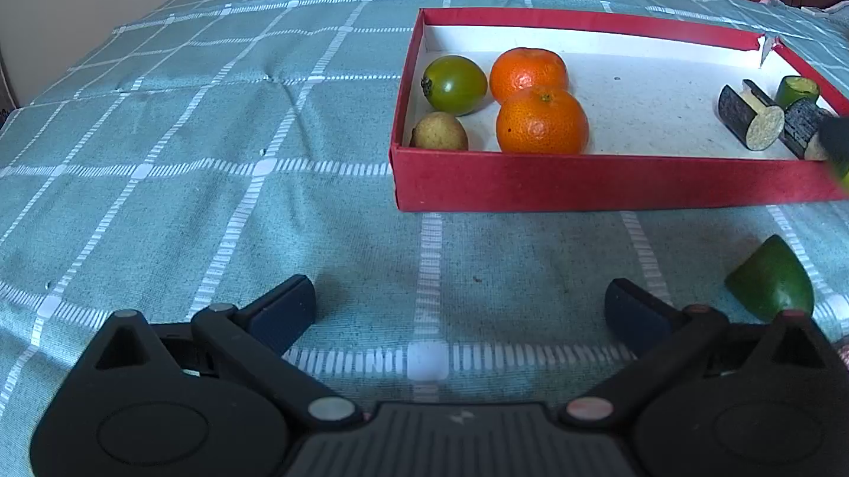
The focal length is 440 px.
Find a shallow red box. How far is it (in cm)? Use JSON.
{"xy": [658, 133], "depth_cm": 24.3}
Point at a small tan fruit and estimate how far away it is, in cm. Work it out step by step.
Position in the image: (438, 130)
Edge pixels: (414, 129), (465, 132)
Apparent span = √((465 − 414)² + (132 − 129)²) = 51 px
True span ≈ 2.3 cm
Depth = focal length × true span ÷ apparent span = 440 × 2.3 ÷ 51 = 19.8 cm
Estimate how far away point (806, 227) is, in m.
0.181
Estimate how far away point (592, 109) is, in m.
0.260
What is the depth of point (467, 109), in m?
0.241
